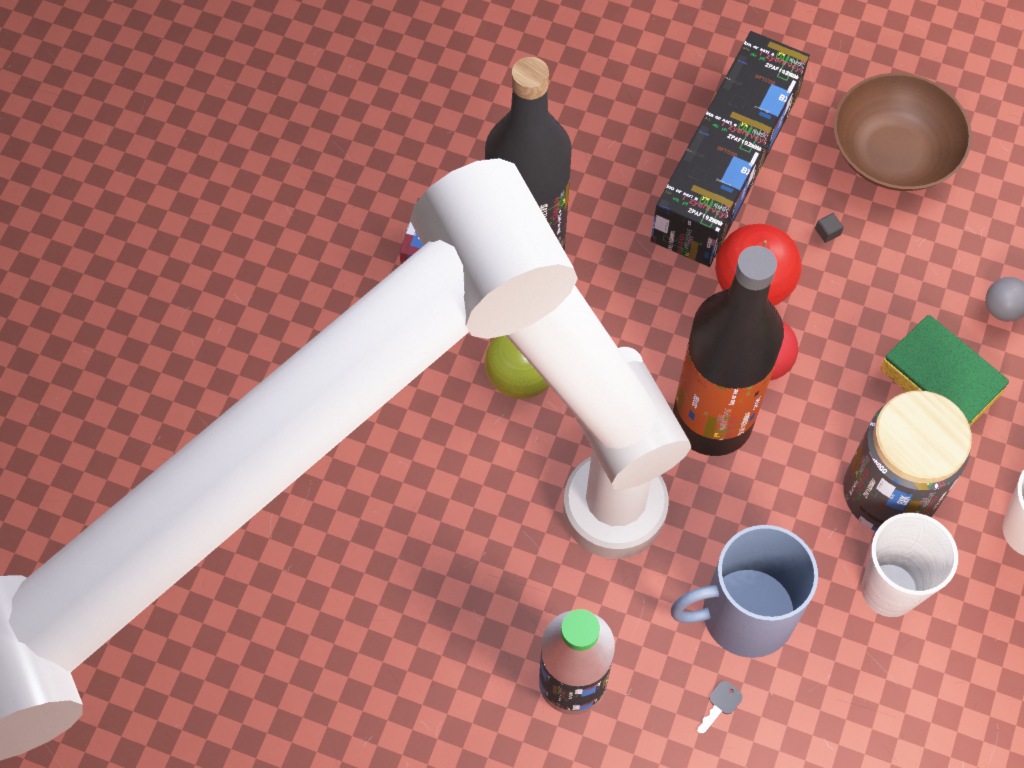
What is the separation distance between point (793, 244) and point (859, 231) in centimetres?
11.1

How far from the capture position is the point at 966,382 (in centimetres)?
155.4

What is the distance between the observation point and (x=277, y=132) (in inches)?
66.90

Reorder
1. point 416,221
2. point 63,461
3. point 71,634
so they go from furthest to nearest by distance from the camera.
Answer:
point 63,461 > point 416,221 > point 71,634

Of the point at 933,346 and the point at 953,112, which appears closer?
the point at 933,346

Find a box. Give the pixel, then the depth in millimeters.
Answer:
(729, 148), 1610 millimeters

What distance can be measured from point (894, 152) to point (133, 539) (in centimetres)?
102.6

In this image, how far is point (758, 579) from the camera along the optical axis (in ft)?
4.93

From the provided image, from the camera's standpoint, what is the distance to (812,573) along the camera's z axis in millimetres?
1398

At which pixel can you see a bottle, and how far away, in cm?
[730, 358], 137.9 cm

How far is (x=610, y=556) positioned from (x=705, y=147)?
0.41m

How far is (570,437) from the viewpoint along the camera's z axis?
1.56 m

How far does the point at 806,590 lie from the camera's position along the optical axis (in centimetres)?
142.4

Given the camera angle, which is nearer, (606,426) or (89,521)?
(606,426)

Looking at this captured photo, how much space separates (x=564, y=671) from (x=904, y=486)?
0.33m

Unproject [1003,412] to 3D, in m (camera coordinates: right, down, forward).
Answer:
(0.459, 0.027, 1.575)

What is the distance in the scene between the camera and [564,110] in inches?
67.40

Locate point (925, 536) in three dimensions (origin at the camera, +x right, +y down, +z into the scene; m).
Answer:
(0.355, 0.131, 1.446)

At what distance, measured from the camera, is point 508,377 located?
5.022 ft
